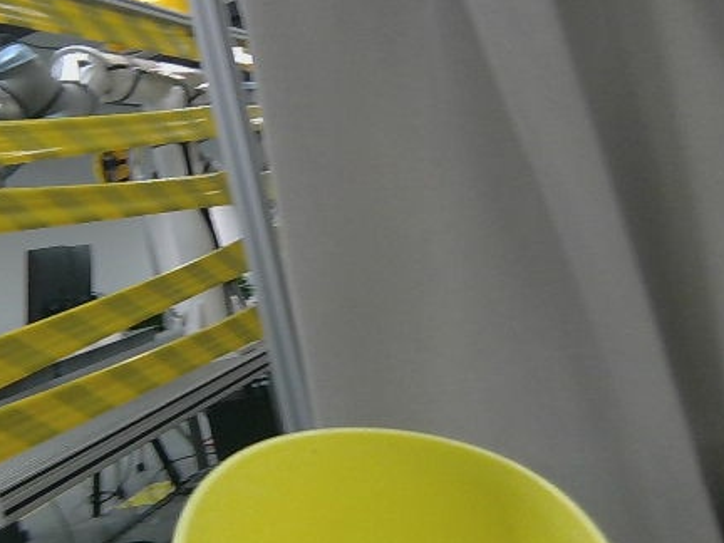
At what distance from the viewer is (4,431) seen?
1.19 meters

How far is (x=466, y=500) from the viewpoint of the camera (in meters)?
0.14

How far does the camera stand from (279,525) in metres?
0.14

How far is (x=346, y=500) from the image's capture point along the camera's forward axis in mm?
144

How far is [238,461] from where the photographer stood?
0.457 feet

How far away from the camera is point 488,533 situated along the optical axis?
143 millimetres

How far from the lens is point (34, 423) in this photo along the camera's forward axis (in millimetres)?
1243
